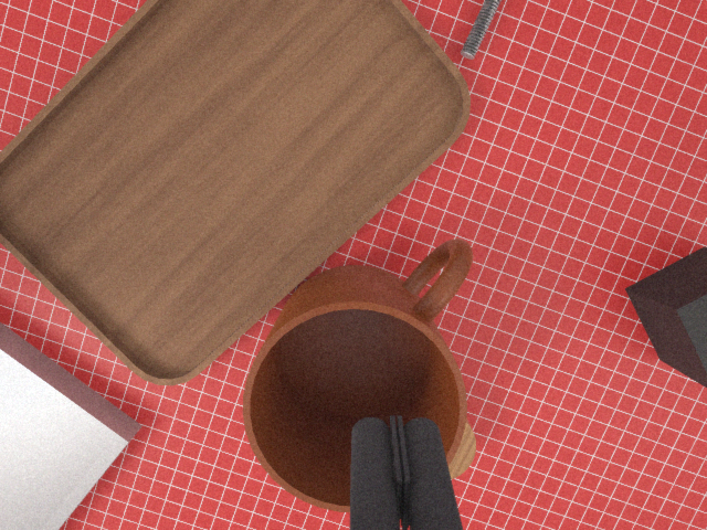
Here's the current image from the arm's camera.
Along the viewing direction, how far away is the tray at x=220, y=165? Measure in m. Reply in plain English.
The tray at x=220, y=165 lies at roughly 0.279 meters from the camera.
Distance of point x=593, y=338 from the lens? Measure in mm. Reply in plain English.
In this image, the depth of point x=593, y=338 is roughly 297 millimeters.
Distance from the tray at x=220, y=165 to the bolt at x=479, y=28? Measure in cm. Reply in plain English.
The actual distance between the bolt at x=479, y=28 and the tray at x=220, y=165 is close to 15.0 centimeters.
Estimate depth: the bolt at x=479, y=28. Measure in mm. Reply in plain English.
Along the camera's viewing axis, the bolt at x=479, y=28 is 260 millimeters out.
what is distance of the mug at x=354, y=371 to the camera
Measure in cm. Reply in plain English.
Looking through the camera, the mug at x=354, y=371 is about 29.7 centimeters away.
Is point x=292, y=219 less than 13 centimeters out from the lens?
No
